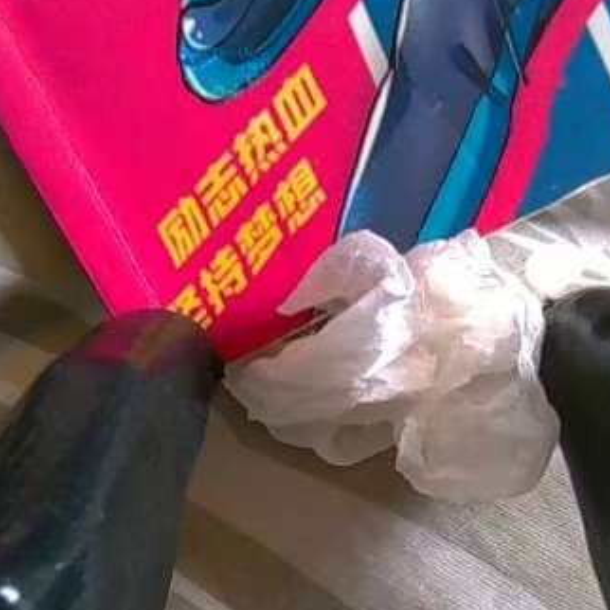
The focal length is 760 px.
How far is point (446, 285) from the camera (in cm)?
9.7
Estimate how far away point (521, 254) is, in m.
0.115
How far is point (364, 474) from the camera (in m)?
0.117
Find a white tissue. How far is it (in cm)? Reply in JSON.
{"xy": [423, 358], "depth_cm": 9.6}
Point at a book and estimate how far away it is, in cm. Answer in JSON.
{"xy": [213, 116], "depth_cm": 9.6}
